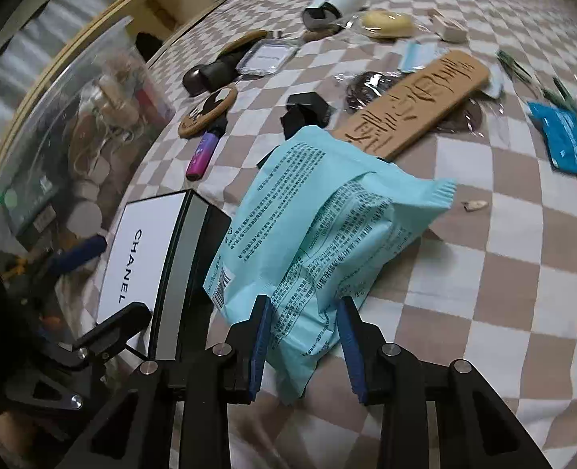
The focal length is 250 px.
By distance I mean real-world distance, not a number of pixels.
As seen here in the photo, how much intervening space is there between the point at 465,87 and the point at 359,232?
149 mm

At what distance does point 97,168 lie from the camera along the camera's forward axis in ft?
0.854

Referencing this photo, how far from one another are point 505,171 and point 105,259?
425 millimetres

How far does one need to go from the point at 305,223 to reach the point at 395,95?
124 millimetres

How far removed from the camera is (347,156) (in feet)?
0.409

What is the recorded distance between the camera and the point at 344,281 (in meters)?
0.115

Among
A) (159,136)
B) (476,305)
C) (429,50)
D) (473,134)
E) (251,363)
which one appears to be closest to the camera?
(251,363)

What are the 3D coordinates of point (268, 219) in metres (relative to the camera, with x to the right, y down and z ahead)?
(-0.010, -0.008, 0.130)

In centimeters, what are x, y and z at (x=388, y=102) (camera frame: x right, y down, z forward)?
(7.1, -9.6, 14.9)

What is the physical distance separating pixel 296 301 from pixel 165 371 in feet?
0.229

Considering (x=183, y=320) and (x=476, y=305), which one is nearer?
(x=476, y=305)

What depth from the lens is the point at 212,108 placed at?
26.7 centimetres

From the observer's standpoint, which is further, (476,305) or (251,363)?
(476,305)

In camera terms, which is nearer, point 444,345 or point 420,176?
point 444,345

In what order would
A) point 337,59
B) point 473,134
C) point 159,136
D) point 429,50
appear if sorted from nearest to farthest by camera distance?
point 473,134, point 429,50, point 337,59, point 159,136

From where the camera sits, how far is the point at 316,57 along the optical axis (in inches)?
9.63

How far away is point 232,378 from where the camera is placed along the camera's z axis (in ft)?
0.221

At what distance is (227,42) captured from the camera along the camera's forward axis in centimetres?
41.2

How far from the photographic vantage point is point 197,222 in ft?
0.506

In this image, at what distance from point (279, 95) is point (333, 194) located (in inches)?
7.18

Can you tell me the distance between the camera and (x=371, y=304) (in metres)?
0.123

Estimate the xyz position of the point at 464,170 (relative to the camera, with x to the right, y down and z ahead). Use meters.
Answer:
(0.110, -0.042, 0.122)

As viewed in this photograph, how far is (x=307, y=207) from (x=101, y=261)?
12.42 inches
